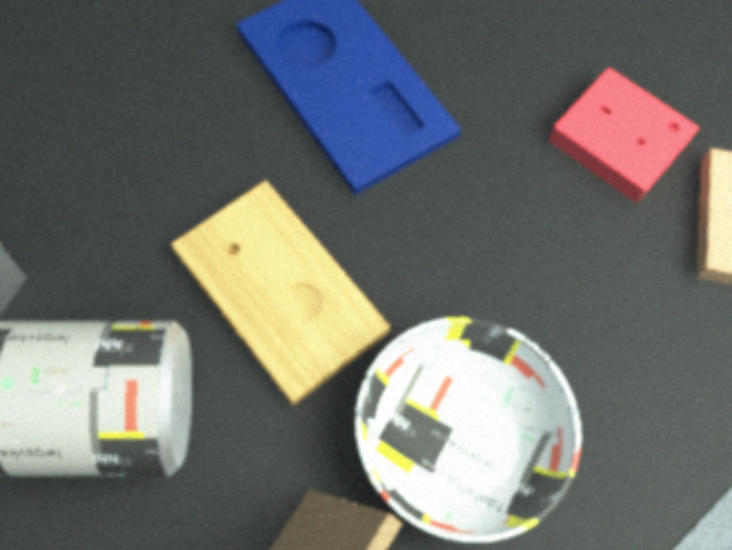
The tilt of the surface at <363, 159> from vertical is 90°.
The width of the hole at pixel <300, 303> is 2.4 centimetres.
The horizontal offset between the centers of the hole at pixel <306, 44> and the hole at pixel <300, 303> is 17.6 centimetres.
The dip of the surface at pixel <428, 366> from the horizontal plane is 35°.
